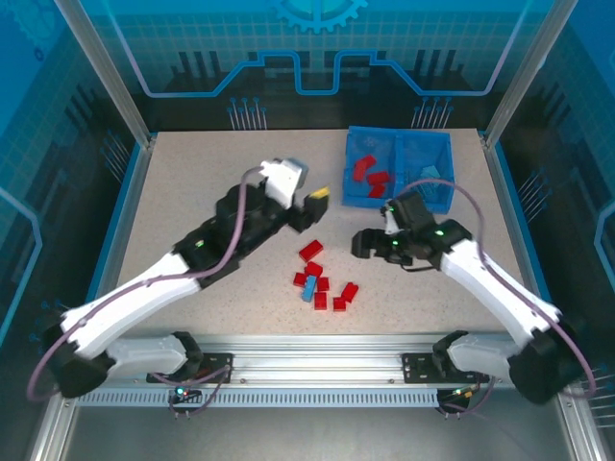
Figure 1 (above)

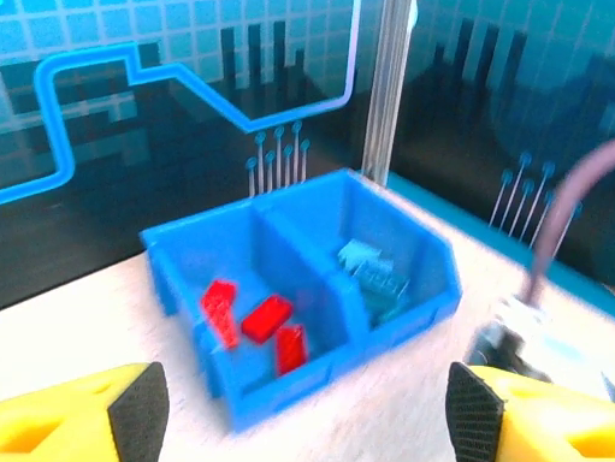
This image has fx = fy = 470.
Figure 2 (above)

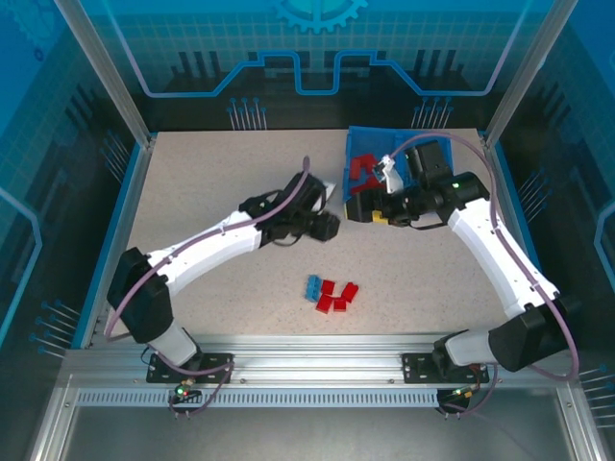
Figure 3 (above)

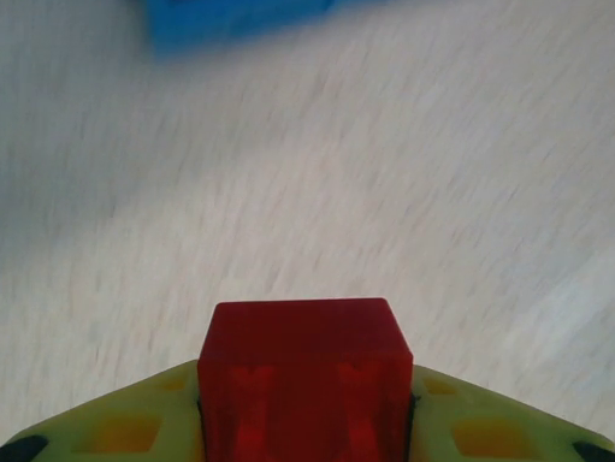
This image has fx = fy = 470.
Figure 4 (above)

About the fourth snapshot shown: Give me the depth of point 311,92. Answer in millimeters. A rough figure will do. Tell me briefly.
Roughly 301 mm from the viewpoint.
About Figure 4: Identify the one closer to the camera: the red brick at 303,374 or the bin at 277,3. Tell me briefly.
The red brick is nearer.
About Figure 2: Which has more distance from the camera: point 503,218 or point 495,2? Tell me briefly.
Point 503,218 is more distant.
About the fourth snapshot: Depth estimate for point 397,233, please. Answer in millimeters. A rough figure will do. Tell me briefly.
That's 301 mm.
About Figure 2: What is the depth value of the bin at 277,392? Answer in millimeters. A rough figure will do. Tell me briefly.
The bin at 277,392 sits about 448 mm away.
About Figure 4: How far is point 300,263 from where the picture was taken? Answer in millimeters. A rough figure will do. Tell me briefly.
Point 300,263 sits about 280 mm away.
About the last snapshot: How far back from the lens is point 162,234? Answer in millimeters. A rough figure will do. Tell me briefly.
260 mm from the camera.
